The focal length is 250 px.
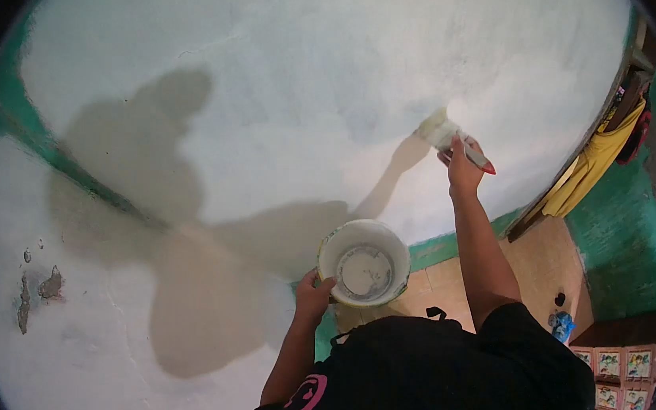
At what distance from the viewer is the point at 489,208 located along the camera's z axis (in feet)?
3.92

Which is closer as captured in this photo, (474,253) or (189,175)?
(474,253)

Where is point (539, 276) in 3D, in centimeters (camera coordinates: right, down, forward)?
(208.2, 64.9, 164.2)

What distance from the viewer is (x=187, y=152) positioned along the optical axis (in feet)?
1.25

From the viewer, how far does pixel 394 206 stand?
2.557 feet

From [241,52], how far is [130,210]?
1.418 feet

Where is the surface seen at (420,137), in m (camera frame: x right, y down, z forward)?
(0.201, -0.151, 0.497)

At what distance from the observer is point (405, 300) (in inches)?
74.86

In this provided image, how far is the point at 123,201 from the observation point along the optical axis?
413mm

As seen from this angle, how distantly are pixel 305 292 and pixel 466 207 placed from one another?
13.18 inches

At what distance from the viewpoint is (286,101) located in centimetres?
35.7

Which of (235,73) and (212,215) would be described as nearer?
(235,73)

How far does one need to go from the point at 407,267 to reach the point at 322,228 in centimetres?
34.5

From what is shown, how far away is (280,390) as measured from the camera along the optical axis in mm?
357

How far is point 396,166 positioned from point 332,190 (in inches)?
6.71

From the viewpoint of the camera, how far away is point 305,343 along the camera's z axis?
0.41 m

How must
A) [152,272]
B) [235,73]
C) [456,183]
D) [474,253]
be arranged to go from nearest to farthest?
[235,73]
[474,253]
[456,183]
[152,272]

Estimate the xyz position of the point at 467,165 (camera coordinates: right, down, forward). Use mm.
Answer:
(247, -75, 380)

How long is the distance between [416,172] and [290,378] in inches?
22.82

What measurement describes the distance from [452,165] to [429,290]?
1.74 metres

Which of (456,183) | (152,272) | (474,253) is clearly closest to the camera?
(474,253)

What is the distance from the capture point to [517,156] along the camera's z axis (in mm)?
715

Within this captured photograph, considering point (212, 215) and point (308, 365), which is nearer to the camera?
point (308, 365)
